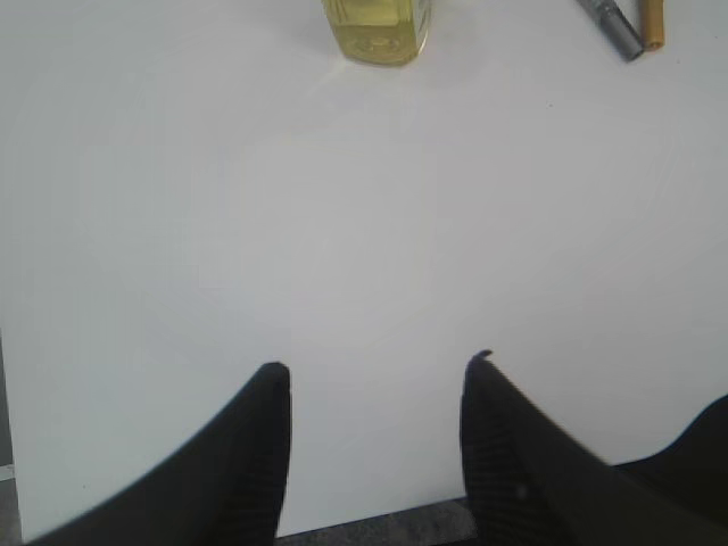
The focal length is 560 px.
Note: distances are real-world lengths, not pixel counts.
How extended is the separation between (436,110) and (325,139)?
0.077 meters

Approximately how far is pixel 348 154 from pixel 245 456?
12.32 inches

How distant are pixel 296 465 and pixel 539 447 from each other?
0.299m

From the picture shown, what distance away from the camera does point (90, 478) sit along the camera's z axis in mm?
372

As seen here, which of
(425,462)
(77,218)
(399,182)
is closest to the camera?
(425,462)

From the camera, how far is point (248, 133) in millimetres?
394

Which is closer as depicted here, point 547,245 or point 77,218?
point 547,245

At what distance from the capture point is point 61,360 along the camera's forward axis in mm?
388

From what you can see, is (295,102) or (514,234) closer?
(514,234)

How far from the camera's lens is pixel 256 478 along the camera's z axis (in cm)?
9.1

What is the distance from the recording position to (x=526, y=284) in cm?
35.1

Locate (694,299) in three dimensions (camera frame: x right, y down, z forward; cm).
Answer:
(19.6, 2.7, 33.5)

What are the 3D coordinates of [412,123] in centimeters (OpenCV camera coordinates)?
(3.2, -8.8, 37.8)

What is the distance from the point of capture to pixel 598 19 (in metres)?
0.369

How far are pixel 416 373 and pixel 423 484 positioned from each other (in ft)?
0.214

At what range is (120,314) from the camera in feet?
1.268

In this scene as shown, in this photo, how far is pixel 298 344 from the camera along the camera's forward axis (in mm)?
365
